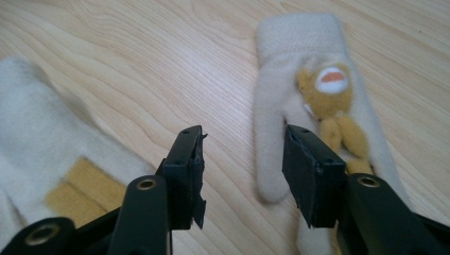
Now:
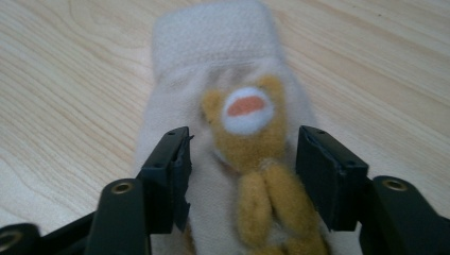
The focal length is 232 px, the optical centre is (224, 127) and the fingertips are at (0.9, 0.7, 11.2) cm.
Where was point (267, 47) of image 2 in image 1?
[339, 46]
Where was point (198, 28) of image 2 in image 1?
[294, 29]
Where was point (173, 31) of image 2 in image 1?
[276, 30]
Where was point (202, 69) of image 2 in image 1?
[296, 56]
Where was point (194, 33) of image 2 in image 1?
[291, 32]
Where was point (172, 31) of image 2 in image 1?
[275, 30]
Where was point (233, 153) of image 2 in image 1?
[322, 104]
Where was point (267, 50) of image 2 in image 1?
[339, 48]
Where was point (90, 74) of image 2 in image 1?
[211, 53]
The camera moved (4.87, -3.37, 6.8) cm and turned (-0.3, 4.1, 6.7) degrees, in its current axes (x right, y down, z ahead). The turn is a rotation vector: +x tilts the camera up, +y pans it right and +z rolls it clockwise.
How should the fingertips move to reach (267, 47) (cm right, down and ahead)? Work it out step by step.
Same point in image 1: (339, 46)
Lens distortion: small
Corrected for the turn = (339, 46) rotated by (0.3, -4.1, -6.7) degrees = (309, 36)
Disparity in x = 309 - 267 = 42 px
Pixels from centre = 309 - 224 = 85 px
Depth = (focal length · move right - pixels from centre · move ahead) / disparity = (232 · 4.87 - 85 · 6.8) / 42 = (1129.84 - 578) / 42 = 551.84 / 42 = 13.1 cm
Right of the camera = (x - centre x) · depth / focal length = (267 - 224) · 13.1 / 232 = 2.4 cm
Down from the camera = (y - centre y) · depth / focal length = (47 - 127) · 13.1 / 232 = -4.5 cm
Offset = (right, down, depth) - fingertips = (2.4, -4.5, 13.1) - (0.9, 0.7, 11.2) = (1.5, -5.2, 1.9) cm
Would closing now pinch that exact spot? no
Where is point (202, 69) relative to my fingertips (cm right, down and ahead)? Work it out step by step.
Same point in image 1: (296, 56)
Lens distortion: small
Corrected for the turn = (296, 56) rotated by (0.3, -4.1, -6.7) degrees = (270, 49)
Disparity in x = 270 - 202 = 68 px
Pixels from centre = 270 - 224 = 46 px
Depth = (focal length · move right - pixels from centre · move ahead) / disparity = (232 · 4.87 - 46 · 6.8) / 68 = (1129.84 - 312.8) / 68 = 817.04 / 68 = 12.0 cm
Right of the camera = (x - centre x) · depth / focal length = (202 - 224) · 12.0 / 232 = -1.1 cm
Down from the camera = (y - centre y) · depth / focal length = (69 - 127) · 12.0 / 232 = -3.0 cm
Offset = (right, down, depth) - fingertips = (-1.1, -3.0, 12.0) - (0.9, 0.7, 11.2) = (-2.0, -3.7, 0.8) cm
Would closing now pinch that exact spot? no
